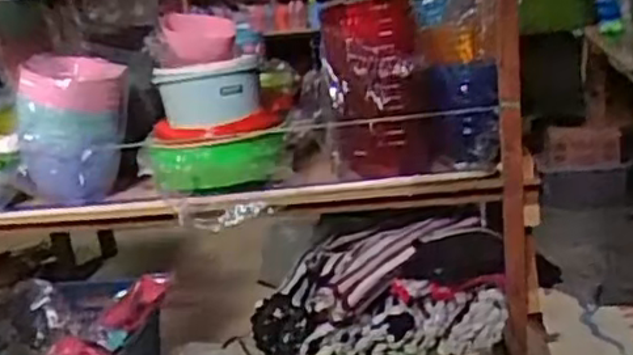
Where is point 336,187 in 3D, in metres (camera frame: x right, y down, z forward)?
(0.034, 0.018, 1.316)

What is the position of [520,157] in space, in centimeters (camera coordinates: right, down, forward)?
(33.2, -3.2, 125.4)

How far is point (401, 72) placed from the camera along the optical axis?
1.29m

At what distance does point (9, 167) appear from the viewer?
1329mm

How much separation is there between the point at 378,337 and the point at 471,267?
20.1 centimetres

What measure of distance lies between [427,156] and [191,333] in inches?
57.99

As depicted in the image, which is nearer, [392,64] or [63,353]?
[392,64]

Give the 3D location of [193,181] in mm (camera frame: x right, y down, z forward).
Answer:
(-204, 7, 1293)

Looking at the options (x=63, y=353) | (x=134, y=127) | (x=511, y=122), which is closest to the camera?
(x=511, y=122)

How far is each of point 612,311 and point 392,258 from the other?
1.03 meters

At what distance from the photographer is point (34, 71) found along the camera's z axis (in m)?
1.36

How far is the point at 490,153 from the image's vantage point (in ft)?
4.24

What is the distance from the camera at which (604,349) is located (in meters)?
1.92

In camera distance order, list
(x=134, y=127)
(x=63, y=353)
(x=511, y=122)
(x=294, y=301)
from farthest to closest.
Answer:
(x=63, y=353) → (x=134, y=127) → (x=294, y=301) → (x=511, y=122)

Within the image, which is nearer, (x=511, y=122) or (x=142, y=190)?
(x=511, y=122)

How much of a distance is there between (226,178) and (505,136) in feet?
1.52

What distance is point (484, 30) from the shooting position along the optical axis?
1274 mm

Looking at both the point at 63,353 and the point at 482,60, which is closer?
the point at 482,60

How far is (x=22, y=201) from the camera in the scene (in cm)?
139.2

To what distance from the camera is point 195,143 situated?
1.28 m

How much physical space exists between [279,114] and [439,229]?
36.3 centimetres

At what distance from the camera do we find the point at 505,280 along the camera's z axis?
1325 mm

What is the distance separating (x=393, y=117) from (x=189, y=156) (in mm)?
342
